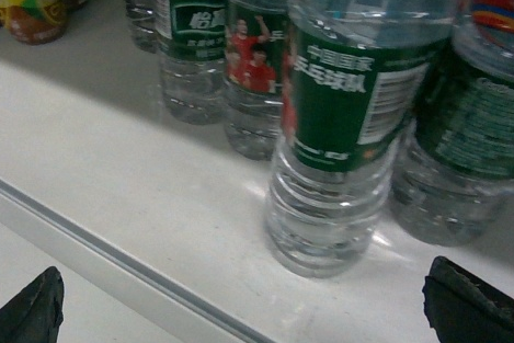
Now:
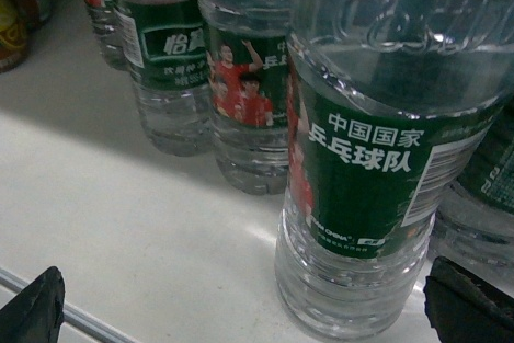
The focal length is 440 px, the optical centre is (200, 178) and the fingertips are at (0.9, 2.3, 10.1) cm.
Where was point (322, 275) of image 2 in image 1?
[299, 195]
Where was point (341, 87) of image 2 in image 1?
[318, 24]
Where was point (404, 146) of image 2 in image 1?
[360, 70]
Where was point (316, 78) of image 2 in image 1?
[302, 20]
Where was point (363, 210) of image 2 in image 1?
[330, 126]
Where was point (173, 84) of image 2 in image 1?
[194, 56]
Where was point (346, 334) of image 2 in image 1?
[317, 263]
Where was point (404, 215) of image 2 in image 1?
[361, 132]
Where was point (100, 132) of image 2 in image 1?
[124, 99]
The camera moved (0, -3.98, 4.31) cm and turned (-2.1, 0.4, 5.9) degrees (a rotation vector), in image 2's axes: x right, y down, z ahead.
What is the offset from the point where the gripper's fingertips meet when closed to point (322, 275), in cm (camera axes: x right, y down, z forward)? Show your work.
Match in image 1: (299, 195)
Lens distortion: small
With the camera's turn undone = (299, 195) rotated by (2.1, -0.4, -5.9) degrees = (296, 169)
Disparity in y = 169 - 275 = -106 px
Pixels from centre = 169 - 178 = -9 px
Depth = (focal length * move down - pixels from centre * move ahead) / disparity = (440 * (-3.98) - (-9) * 4.31) / (-106) = (-1751.2 - (-38.79)) / (-106) = -1712.41 / (-106) = 16.2 cm
Right of the camera = (x - centre x) * depth / focal length = (322 - 200) * 16.2 / 440 = 4.5 cm
Down from the camera = (y - centre y) * depth / focal length = (275 - 178) * 16.2 / 440 = 3.6 cm
From the fingertips = (right, down, depth) - fingertips = (4.5, 3.6, 16.2) - (0.9, 2.3, 10.1) = (3.6, 1.3, 6.1) cm
If I closed now, would that point be between the fingertips? no
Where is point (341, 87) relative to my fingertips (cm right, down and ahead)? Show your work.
Match in image 1: (318, 24)
Lens distortion: small
With the camera's turn undone = (318, 24) rotated by (2.1, -0.4, -5.9) degrees = (299, -5)
Disparity in y = -5 - 87 = -92 px
Pixels from centre = -5 - 178 = -183 px
Depth = (focal length * move down - pixels from centre * move ahead) / disparity = (440 * (-3.98) - (-183) * 4.31) / (-92) = (-1751.2 - (-788.73)) / (-92) = -962.47 / (-92) = 10.5 cm
Right of the camera = (x - centre x) * depth / focal length = (341 - 200) * 10.5 / 440 = 3.4 cm
Down from the camera = (y - centre y) * depth / focal length = (87 - 178) * 10.5 / 440 = -2.2 cm
From the fingertips = (right, down, depth) - fingertips = (3.4, -2.2, 10.5) - (0.9, 2.3, 10.1) = (2.5, -4.5, 0.4) cm
If I closed now, would that point be between the fingertips? no
